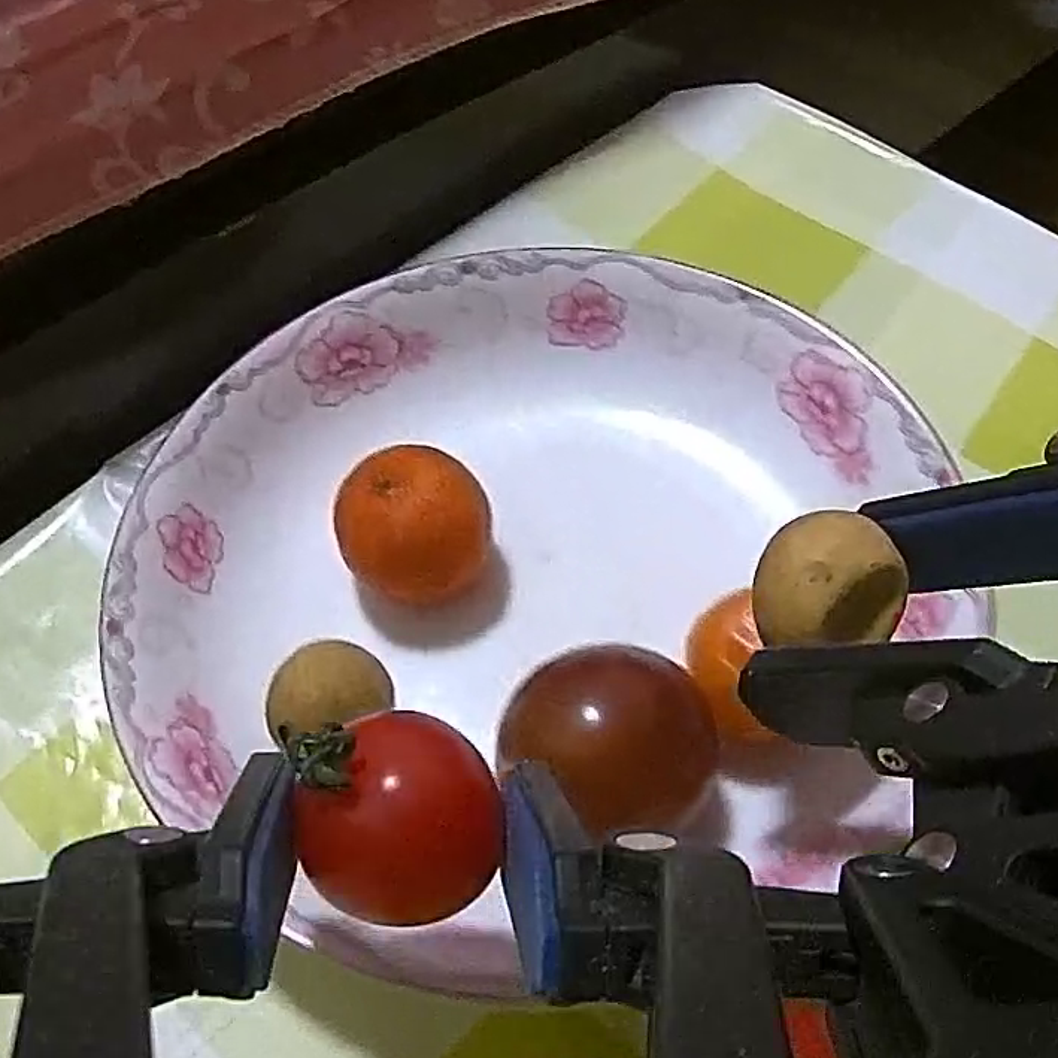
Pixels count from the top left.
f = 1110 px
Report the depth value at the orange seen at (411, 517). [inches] 9.1
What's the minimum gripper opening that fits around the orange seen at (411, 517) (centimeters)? 3.3
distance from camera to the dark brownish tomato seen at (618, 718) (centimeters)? 18.5
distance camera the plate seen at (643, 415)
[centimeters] 26.8
